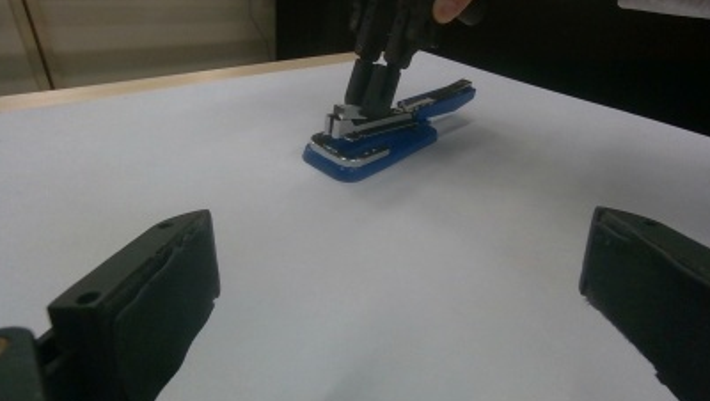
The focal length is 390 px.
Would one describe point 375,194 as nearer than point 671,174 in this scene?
Yes

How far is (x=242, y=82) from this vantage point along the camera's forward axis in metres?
0.427

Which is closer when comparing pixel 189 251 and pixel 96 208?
pixel 189 251

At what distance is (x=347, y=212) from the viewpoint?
25.8 centimetres

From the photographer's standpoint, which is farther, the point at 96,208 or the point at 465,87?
the point at 465,87

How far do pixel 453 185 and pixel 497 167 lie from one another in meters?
0.063

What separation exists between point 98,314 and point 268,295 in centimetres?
14.0

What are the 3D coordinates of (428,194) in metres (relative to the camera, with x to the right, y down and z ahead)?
(0.055, -0.005, 0.290)

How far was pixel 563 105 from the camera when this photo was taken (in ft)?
1.705

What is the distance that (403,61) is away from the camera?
0.290 metres

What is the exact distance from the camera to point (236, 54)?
167.9cm

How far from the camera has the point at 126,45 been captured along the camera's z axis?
4.603ft

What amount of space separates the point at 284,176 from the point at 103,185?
0.381 ft

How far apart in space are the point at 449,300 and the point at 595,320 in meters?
0.080

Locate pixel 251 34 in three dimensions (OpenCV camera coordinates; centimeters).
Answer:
(-45.1, -72.2, 167.3)

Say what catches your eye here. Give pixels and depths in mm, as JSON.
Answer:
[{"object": "stapler", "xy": [384, 133], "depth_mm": 322}]

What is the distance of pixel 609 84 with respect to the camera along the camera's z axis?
0.824m

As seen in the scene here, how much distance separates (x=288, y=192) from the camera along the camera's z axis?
0.879 feet
